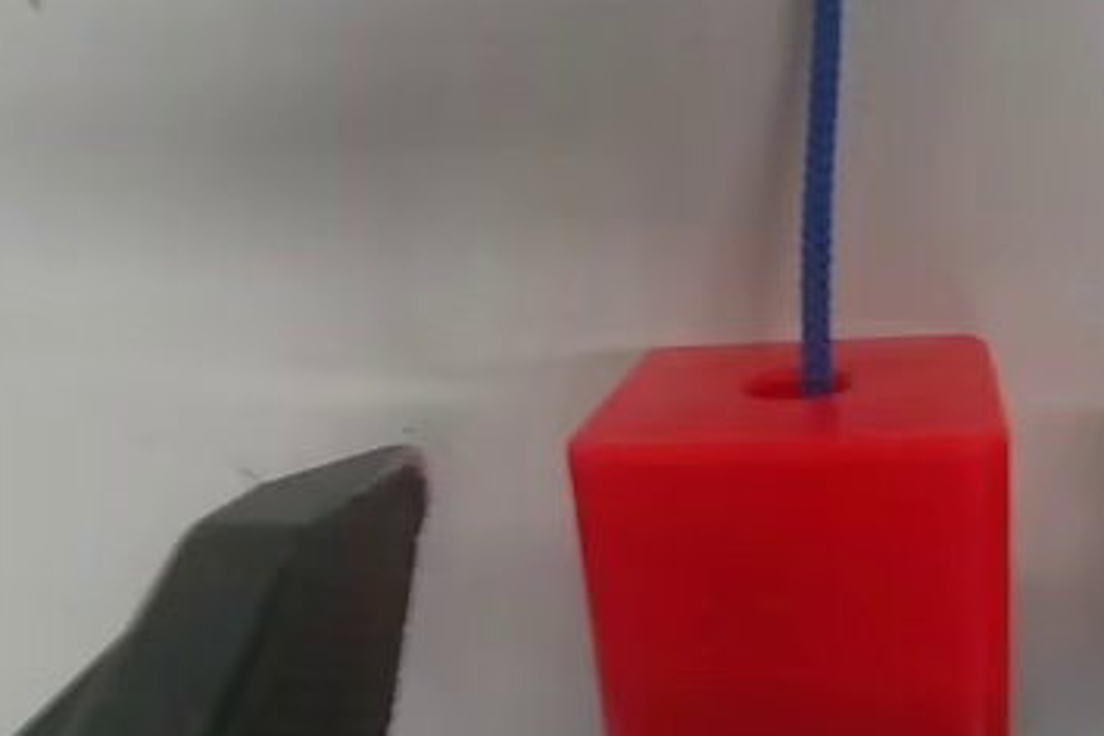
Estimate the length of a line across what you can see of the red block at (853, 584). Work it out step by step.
Physical size ≈ 2.8 cm
Opposite edges: (587, 584), (1008, 584)
Size in pixels = 1008 - 587 = 421 px
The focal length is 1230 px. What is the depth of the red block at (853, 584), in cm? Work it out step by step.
Depth = focal length × physical size / size in pixels = 1230 × 2.8 / 421 = 8.2 cm
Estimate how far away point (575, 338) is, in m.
0.109
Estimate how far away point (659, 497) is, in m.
0.081
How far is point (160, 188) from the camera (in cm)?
11.1
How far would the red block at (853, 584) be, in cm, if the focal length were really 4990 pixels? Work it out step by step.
Depth = focal length × physical size / size in pixels = 4990 × 2.8 / 421 = 33.2 cm
